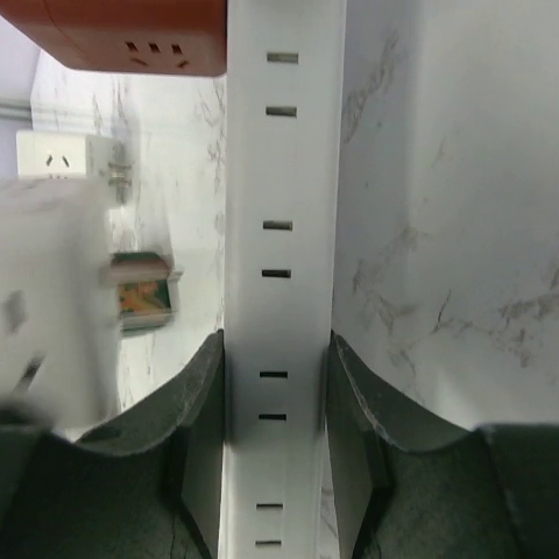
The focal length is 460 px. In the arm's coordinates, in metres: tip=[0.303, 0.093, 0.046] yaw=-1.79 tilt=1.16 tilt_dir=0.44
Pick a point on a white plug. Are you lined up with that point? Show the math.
White plug: pixel (48, 154)
Spot straight below the gripper: (279, 344)
Offset right in the image ≈ -0.274 m
Offset up in the image ≈ 0.109 m
Image right, in the arm's axes = (cos(yaw), sin(yaw)) = (cos(-1.79), sin(-1.79)) = (-0.217, -0.976)
Image up, in the arm's axes = (-sin(yaw), cos(yaw)) = (0.976, -0.217)
Move = offset right · image right + offset up · image up = -0.274 · (-0.217, -0.976) + 0.109 · (0.976, -0.217) = (0.166, 0.244) m
Goal = tip + move = (0.303, 0.093) + (0.166, 0.244) = (0.469, 0.337) m
Length of the move = √(0.166² + 0.244²) = 0.295 m
Lined up (within 0.02 m)? 0.295 ≥ 0.02, so no
